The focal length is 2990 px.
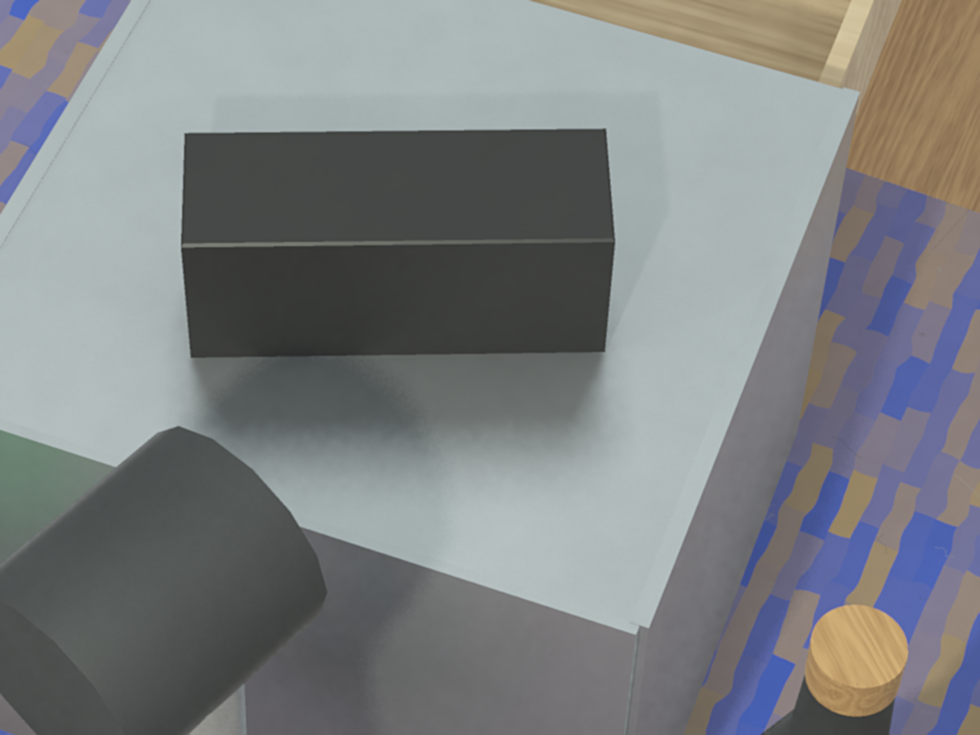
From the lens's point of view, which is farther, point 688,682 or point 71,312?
point 688,682

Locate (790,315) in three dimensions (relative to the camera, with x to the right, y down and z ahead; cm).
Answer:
(10.9, -1.9, 108.4)

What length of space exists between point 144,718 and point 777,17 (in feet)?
1.910

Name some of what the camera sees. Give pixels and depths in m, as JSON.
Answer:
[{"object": "block", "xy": [396, 242], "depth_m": 0.960}]

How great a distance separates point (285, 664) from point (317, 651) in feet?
0.066

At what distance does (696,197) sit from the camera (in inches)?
41.48

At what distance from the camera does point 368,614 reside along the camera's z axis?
993mm

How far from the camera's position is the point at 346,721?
1.054 metres

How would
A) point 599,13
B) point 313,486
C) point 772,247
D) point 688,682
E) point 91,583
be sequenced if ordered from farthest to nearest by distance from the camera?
1. point 599,13
2. point 688,682
3. point 772,247
4. point 313,486
5. point 91,583

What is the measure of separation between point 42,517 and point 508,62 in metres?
0.238

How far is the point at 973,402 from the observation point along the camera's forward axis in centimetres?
126.5

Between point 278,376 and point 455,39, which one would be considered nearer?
point 278,376

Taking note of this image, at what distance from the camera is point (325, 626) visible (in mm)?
1009

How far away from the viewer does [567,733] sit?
1006 millimetres

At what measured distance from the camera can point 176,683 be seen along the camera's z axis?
2.484 feet

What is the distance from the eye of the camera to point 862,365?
1.276 m

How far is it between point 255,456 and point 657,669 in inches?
6.06

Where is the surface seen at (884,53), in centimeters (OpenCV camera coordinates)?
(31.7, -25.2, 239.7)
